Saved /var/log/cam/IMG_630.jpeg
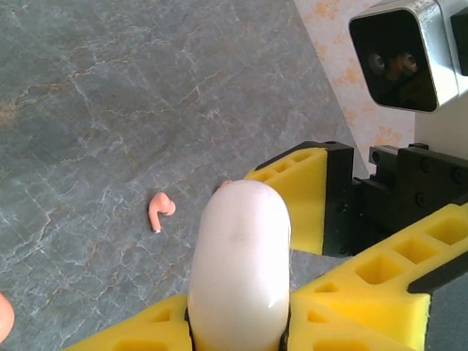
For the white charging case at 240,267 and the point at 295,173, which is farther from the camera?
Of the white charging case at 240,267 and the point at 295,173, the more distant from the viewpoint is the point at 295,173.
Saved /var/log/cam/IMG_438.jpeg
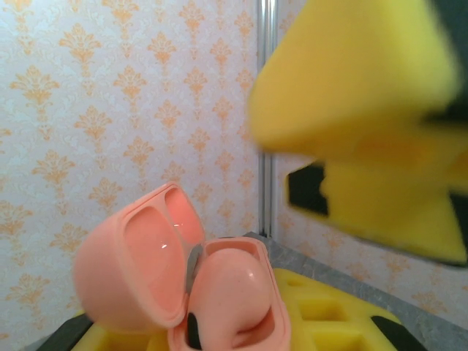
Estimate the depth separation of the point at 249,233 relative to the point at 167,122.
Taking the point at 167,122 as the reference, the point at 249,233 is farther away by 23.2 cm.
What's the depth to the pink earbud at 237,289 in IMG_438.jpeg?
The camera sees the pink earbud at 237,289 in IMG_438.jpeg at a depth of 6.0 cm.
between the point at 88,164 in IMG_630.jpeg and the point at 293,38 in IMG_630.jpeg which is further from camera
Of the point at 88,164 in IMG_630.jpeg and the point at 293,38 in IMG_630.jpeg, the one sitting further away is the point at 293,38 in IMG_630.jpeg.
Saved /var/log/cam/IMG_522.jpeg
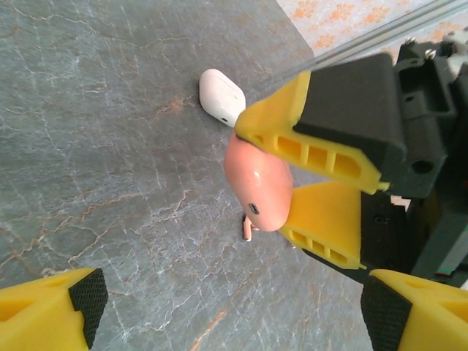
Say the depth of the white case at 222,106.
From where the picture was taken, the white case at 222,106 is about 26.1 cm away.
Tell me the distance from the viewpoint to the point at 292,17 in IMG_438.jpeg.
From where the picture was taken, the point at 292,17 in IMG_438.jpeg is about 64.1 cm away.
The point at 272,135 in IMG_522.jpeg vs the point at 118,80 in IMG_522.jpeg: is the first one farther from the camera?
no
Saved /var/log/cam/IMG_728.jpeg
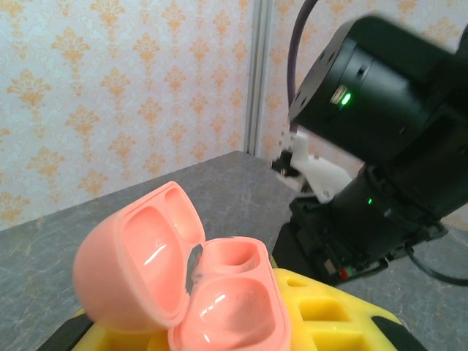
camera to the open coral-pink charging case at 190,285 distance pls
The distance from the camera to the open coral-pink charging case at 190,285 is 7.0 cm.
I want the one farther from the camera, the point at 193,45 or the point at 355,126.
Depth comparison of the point at 193,45 and the point at 355,126: the farther is the point at 193,45.
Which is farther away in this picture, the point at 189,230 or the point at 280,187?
Out of the point at 189,230 and the point at 280,187, the one further from the camera is the point at 280,187.
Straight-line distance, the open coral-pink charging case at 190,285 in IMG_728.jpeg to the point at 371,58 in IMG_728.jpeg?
The distance from the open coral-pink charging case at 190,285 in IMG_728.jpeg to the point at 371,58 in IMG_728.jpeg is 14.0 cm.
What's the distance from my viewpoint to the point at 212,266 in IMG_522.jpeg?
The point at 212,266 in IMG_522.jpeg sits 22.4 cm from the camera.
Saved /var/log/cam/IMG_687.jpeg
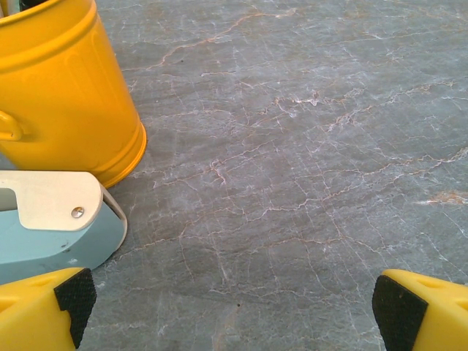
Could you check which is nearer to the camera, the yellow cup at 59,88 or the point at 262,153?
Between the yellow cup at 59,88 and the point at 262,153, the lens is nearest to the yellow cup at 59,88.
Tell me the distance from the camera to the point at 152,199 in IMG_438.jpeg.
The image puts the point at 152,199 in IMG_438.jpeg at a depth of 7.4 cm.
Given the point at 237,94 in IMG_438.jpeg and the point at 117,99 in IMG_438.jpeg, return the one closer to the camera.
In the depth comparison of the point at 237,94 in IMG_438.jpeg and the point at 117,99 in IMG_438.jpeg, the closer one is the point at 117,99 in IMG_438.jpeg.
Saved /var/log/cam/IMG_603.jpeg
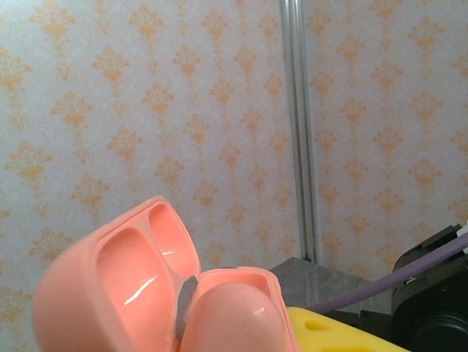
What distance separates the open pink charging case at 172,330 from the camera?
The range from the camera to the open pink charging case at 172,330 is 6.6 cm.
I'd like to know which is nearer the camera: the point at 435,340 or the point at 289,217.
Of the point at 435,340 and the point at 289,217, nearest the camera position is the point at 435,340.
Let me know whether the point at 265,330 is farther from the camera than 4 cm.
yes
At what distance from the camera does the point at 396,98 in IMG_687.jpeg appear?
The distance from the camera to the point at 396,98 in IMG_687.jpeg is 24.7 cm.
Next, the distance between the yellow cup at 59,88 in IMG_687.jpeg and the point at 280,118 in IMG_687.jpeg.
The distance separating the yellow cup at 59,88 in IMG_687.jpeg and the point at 280,118 in IMG_687.jpeg is roughly 16.0 cm.
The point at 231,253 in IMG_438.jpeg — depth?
In camera coordinates, the point at 231,253 in IMG_438.jpeg has a depth of 6.6 cm.
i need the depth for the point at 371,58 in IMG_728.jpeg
The point at 371,58 in IMG_728.jpeg appears at a camera distance of 14.5 cm.
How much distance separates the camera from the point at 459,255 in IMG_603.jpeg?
The point at 459,255 in IMG_603.jpeg has a depth from the camera of 21.6 cm.
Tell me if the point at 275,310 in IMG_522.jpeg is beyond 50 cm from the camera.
no
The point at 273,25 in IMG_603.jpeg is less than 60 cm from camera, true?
no
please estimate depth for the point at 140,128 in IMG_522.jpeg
Seen from the camera, the point at 140,128 in IMG_522.jpeg lies at a depth of 19.8 cm.
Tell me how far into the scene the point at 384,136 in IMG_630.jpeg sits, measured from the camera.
The depth at the point at 384,136 in IMG_630.jpeg is 70.6 cm.
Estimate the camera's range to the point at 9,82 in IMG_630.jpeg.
Seen from the camera, the point at 9,82 in IMG_630.jpeg lies at a depth of 25.4 cm.
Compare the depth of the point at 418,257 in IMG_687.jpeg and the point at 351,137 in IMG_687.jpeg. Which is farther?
As for the point at 418,257 in IMG_687.jpeg and the point at 351,137 in IMG_687.jpeg, the farther away is the point at 351,137 in IMG_687.jpeg.
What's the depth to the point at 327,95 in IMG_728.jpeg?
The distance between the camera and the point at 327,95 in IMG_728.jpeg comes out to 14.8 cm.
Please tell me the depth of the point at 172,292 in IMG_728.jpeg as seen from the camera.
From the lens, the point at 172,292 in IMG_728.jpeg is about 6.3 cm away.
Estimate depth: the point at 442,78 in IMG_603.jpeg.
The point at 442,78 in IMG_603.jpeg has a depth from the camera of 62.4 cm.
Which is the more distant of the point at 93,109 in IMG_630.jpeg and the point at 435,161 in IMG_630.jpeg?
In terms of distance to the camera, between the point at 93,109 in IMG_630.jpeg and the point at 435,161 in IMG_630.jpeg the larger belongs to the point at 93,109 in IMG_630.jpeg.
